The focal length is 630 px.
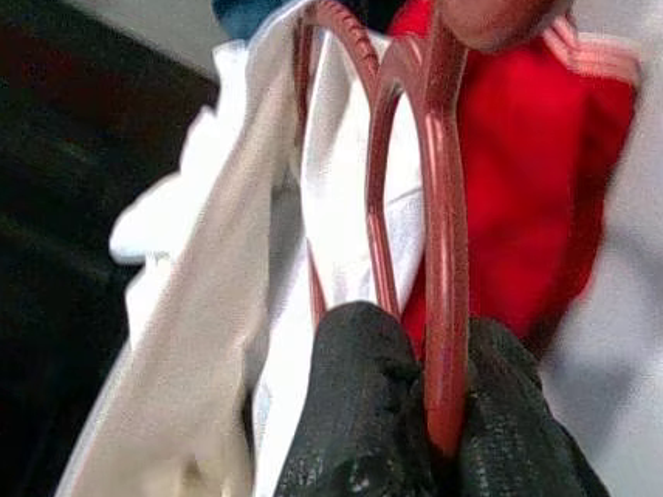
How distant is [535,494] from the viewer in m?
0.059

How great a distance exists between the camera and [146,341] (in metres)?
0.222

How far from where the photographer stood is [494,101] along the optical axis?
0.631ft

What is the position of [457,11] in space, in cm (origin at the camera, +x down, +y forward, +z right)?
(-2.4, 6.3, 1.3)

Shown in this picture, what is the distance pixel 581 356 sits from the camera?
172mm

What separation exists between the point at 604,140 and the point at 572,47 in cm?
3.5

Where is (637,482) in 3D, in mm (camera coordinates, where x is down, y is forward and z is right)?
(55, 140, 72)

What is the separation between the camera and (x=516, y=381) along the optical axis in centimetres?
7.2

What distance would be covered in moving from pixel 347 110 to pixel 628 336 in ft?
0.377

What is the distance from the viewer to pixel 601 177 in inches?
7.67

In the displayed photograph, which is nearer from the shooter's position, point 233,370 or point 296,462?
point 296,462

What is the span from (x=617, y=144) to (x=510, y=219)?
47 mm

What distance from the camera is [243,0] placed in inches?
15.94

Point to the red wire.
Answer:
(442, 223)

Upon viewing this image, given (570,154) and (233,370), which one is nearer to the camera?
(570,154)

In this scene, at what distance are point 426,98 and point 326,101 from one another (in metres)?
0.143

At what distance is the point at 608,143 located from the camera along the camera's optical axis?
0.632 ft

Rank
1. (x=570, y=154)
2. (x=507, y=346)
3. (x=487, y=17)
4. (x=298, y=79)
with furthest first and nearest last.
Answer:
(x=298, y=79), (x=570, y=154), (x=507, y=346), (x=487, y=17)
